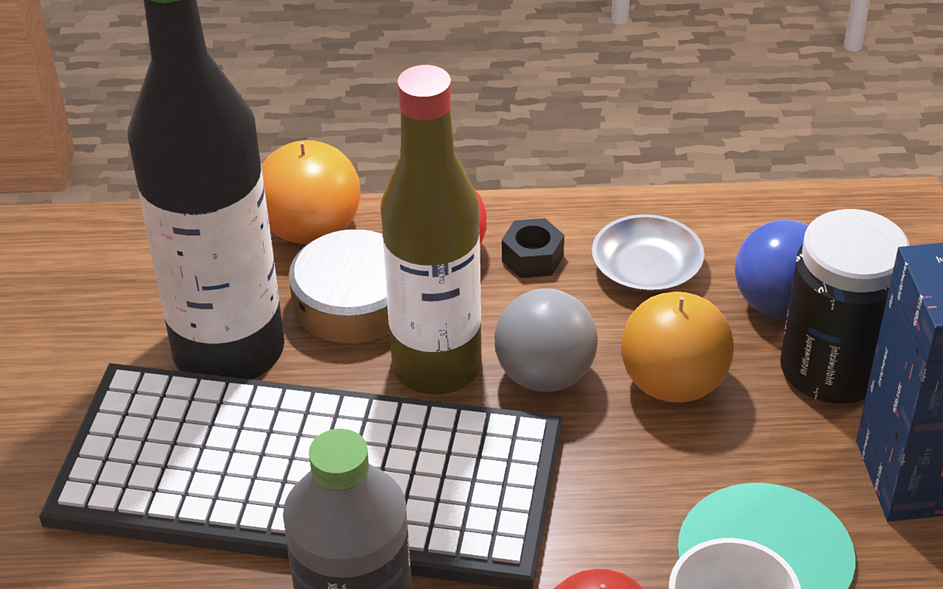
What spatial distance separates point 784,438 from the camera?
105.4 centimetres

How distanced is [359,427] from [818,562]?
0.959ft

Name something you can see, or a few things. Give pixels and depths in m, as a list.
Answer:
- nut (534, 238): 1.182 m
- jar (838, 303): 1.008 m

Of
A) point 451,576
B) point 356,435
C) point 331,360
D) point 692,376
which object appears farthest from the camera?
point 331,360

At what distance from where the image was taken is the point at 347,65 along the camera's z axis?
8.766 feet

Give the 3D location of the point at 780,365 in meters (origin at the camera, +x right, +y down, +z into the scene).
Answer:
(0.204, 0.047, 1.100)

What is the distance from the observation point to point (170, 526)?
0.994 m

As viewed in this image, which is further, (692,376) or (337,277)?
(337,277)

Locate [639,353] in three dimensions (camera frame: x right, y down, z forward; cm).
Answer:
(10.5, 3.7, 104.4)

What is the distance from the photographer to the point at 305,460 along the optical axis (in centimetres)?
102.9

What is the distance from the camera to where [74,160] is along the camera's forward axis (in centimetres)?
250.8

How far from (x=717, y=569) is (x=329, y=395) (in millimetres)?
292

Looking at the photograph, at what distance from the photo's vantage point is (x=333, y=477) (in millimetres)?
838

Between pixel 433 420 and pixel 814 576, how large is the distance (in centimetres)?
25.2

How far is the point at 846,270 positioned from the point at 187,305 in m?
0.407

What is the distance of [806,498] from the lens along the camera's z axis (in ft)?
3.324

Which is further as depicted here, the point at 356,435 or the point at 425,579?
the point at 425,579

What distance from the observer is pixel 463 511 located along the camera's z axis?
994mm
